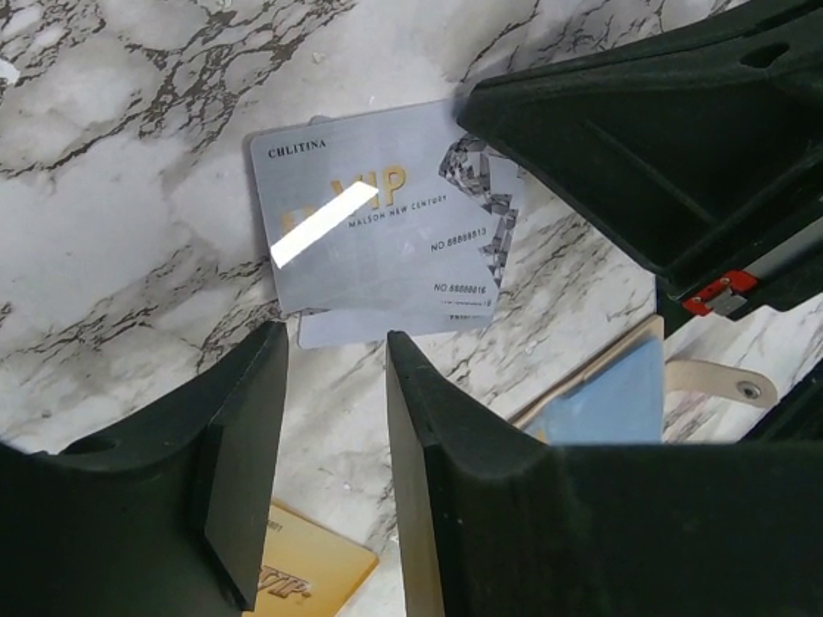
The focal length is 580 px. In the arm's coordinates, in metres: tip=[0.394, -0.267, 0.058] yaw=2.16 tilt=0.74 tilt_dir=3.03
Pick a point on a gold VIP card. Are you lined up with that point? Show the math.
Gold VIP card: pixel (314, 569)
Spot straight below the gripper: (273, 295)
Gap right in the image ≈ 0.012 m
Gap up in the image ≈ -0.121 m
Image right, in the arm's axes = (cos(yaw), sin(yaw)) = (cos(2.16), sin(2.16)) = (-0.556, 0.831)
Image up, in the arm's axes = (-sin(yaw), cos(yaw)) = (-0.831, -0.556)
Move = gap right × image right + gap up × image up = 0.012 × (-0.556, 0.831) + (-0.121) × (-0.831, -0.556) = (0.094, 0.077) m
Goal = tip + move = (0.394, -0.267) + (0.094, 0.077) = (0.488, -0.190) m
Length of the move = √(0.094² + 0.077²) = 0.122 m
Lined up (within 0.02 m)? 0.122 ≥ 0.02, so no
